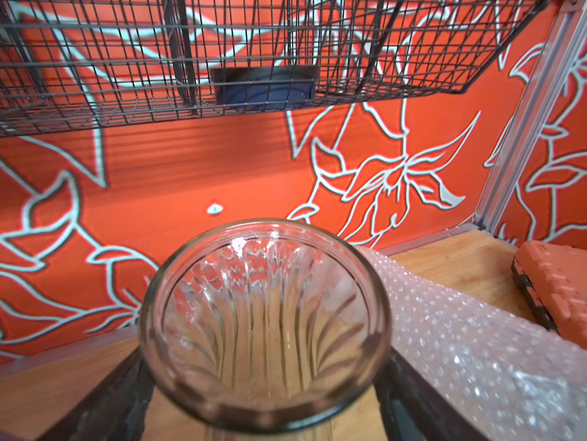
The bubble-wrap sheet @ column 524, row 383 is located 20 centimetres from the end effector's fingertips.
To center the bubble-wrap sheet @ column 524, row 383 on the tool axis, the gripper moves 18 centimetres right and 9 centimetres down.
